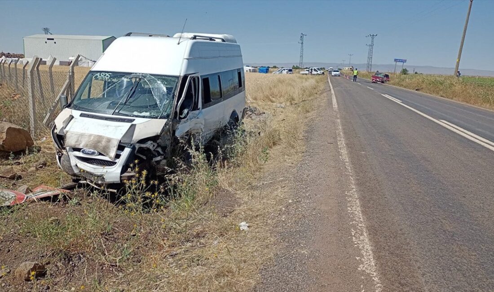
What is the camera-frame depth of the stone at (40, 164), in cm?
695.3
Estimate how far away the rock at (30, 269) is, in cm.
345.7
